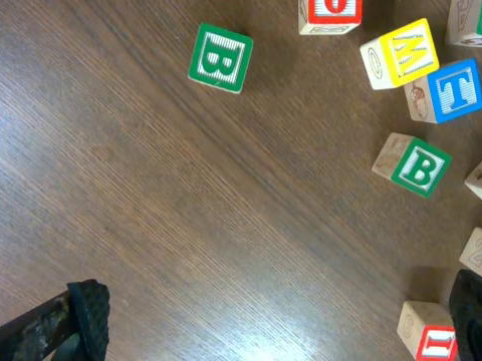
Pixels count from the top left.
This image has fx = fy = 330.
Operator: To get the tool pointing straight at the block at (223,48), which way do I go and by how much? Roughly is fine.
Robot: Correction is 2 centimeters left and 6 centimeters up.
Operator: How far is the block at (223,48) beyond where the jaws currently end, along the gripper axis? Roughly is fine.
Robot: Close to 12 centimeters.
